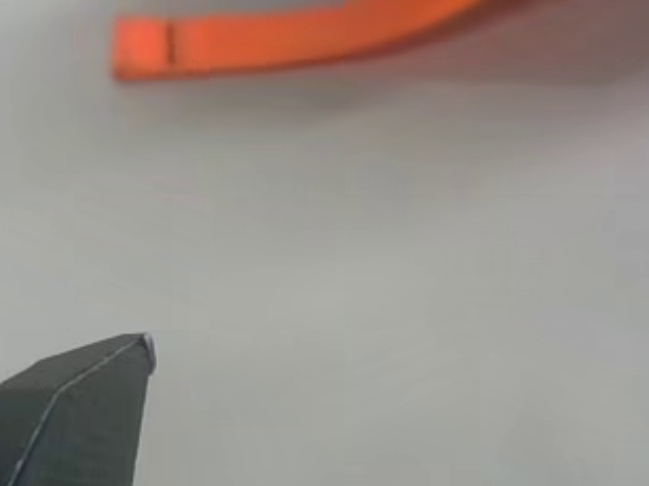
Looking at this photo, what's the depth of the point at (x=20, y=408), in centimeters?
7.2 centimeters.

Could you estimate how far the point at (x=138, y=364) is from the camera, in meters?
0.098 meters.

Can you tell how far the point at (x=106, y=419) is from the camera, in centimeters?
8.5 centimeters.

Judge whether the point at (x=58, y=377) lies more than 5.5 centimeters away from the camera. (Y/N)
Y.

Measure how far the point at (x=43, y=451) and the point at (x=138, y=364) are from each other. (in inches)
1.2 inches.

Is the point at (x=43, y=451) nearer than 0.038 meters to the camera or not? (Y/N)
N.

